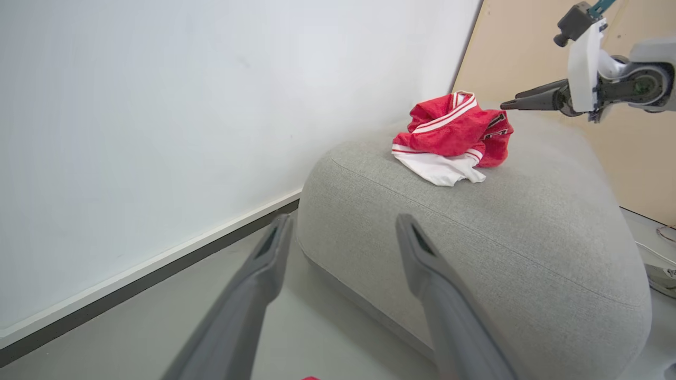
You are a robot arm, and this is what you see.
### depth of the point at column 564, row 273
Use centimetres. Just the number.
31.4

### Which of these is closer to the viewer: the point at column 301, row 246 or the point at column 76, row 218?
point at column 76, row 218

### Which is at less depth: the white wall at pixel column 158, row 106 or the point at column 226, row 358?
point at column 226, row 358

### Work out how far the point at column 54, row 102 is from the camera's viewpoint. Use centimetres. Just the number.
32.0

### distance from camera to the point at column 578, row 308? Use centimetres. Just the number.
30.0

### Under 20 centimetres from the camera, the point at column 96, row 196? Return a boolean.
False

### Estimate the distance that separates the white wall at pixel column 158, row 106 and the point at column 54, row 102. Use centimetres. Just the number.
13.2

